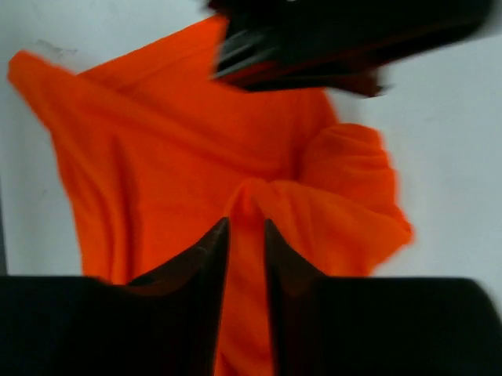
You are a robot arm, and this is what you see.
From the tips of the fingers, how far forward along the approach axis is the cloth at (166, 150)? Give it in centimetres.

12.4

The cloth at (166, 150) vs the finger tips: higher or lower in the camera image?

higher

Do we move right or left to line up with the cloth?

left

